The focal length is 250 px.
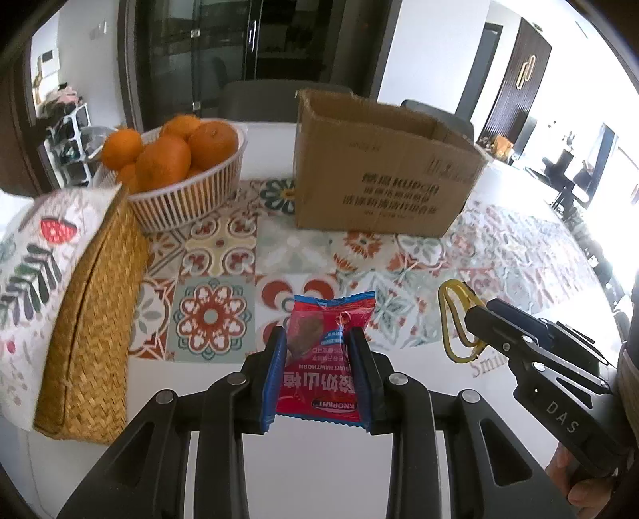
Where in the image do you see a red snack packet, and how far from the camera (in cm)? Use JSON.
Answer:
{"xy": [324, 351], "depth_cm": 9.9}

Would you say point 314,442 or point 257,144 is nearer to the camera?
point 314,442

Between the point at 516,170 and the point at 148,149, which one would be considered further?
the point at 516,170

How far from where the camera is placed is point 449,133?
0.983 feet

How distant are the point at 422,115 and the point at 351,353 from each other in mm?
389

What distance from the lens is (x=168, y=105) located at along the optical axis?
1069 mm

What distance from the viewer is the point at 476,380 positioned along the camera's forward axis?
0.721 feet

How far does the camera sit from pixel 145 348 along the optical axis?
19.5cm

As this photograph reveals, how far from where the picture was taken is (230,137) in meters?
0.263

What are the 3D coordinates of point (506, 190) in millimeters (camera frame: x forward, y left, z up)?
(572, -601, 257)

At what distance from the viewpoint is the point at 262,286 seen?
26.0cm

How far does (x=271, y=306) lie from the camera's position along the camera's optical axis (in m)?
0.247

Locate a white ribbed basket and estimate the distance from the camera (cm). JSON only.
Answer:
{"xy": [188, 196], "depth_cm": 25.8}

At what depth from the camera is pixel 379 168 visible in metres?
0.243

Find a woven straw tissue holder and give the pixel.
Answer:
(92, 319)

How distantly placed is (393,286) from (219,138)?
27.8cm

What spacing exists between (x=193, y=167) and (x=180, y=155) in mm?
39

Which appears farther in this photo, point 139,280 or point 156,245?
point 156,245

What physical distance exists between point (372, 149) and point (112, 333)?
1.013ft

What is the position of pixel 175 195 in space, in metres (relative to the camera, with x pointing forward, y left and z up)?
(0.244, 0.166, 0.089)

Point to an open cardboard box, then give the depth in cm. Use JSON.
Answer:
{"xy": [380, 176], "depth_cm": 25.2}
